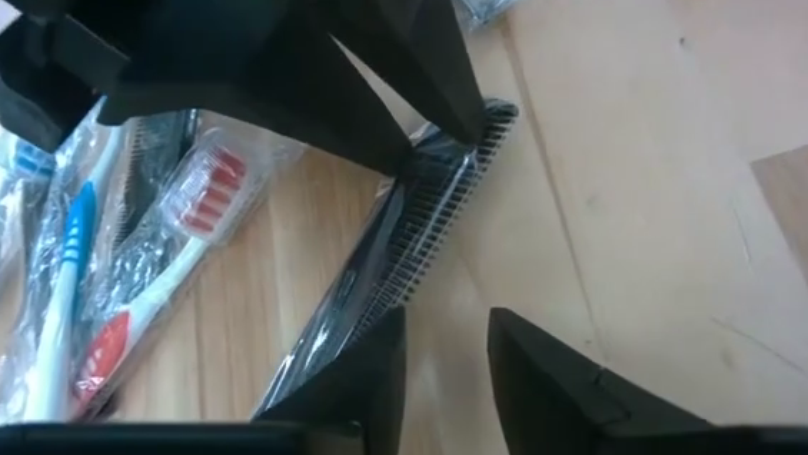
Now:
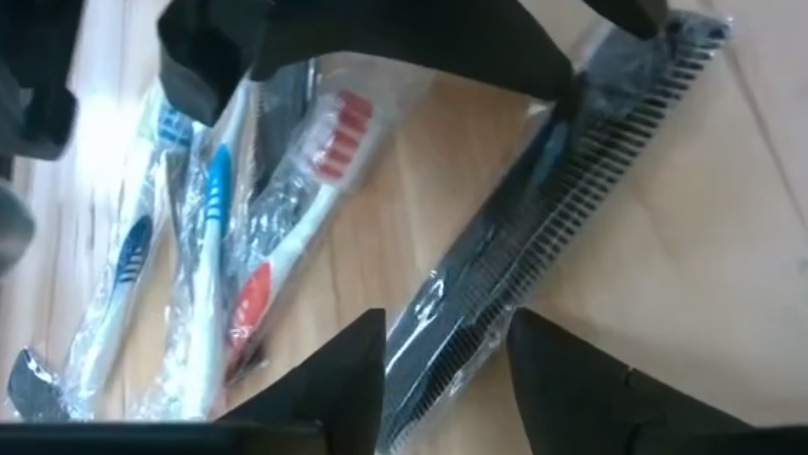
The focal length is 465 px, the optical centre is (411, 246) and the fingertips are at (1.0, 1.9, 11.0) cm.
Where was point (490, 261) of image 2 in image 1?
[353, 304]
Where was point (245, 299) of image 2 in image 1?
[98, 349]
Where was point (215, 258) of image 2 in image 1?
[68, 302]
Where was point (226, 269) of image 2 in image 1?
[80, 315]
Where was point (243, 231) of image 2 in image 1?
[106, 273]
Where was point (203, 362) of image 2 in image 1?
[43, 414]
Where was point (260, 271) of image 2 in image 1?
[118, 319]
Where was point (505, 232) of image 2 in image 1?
[363, 280]
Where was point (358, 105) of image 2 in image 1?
[231, 163]
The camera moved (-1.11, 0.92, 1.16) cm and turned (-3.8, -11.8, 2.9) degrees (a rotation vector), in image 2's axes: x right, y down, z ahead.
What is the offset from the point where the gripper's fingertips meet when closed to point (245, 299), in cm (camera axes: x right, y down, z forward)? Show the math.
In image 1: (98, 349)
Lens distortion: small
Corrected for the turn = (98, 349) rotated by (3.8, 11.8, -2.9) degrees = (229, 320)
Parallax in y = 320 - 299 = 21 px
Pixels from centre = 320 - 246 = 74 px
Depth = (focal length · move down - pixels from centre · move ahead) / parallax = (465 · 0.92 - 74 · 1.16) / 21 = (427.8 - 85.84) / 21 = 341.96 / 21 = 16.3 cm
Right of the camera = (x - centre x) · depth / focal length = (245 - 411) · 16.3 / 465 = -5.8 cm
Down from the camera = (y - centre y) · depth / focal length = (299 - 246) · 16.3 / 465 = 1.9 cm
From the fingertips = (right, down, depth) - fingertips = (-5.8, 1.9, 16.3) - (1.0, 1.9, 11.0) = (-6.8, 0.0, 5.3) cm
Between the fingers? no
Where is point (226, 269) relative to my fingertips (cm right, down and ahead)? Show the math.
In image 1: (80, 315)
Lens distortion: small
Corrected for the turn = (80, 315) rotated by (3.8, 11.8, -2.9) degrees = (212, 290)
Parallax in y = 290 - 269 = 21 px
Pixels from centre = 290 - 246 = 44 px
Depth = (focal length · move down - pixels from centre · move ahead) / parallax = (465 · 0.92 - 44 · 1.16) / 21 = (427.8 - 51.04) / 21 = 376.76 / 21 = 17.9 cm
Right of the camera = (x - centre x) · depth / focal length = (226 - 411) · 17.9 / 465 = -7.1 cm
Down from the camera = (y - centre y) · depth / focal length = (269 - 246) · 17.9 / 465 = 0.9 cm
From the fingertips = (right, down, depth) - fingertips = (-7.1, 0.9, 17.9) - (1.0, 1.9, 11.0) = (-8.1, -1.0, 6.9) cm
Between the fingers? no
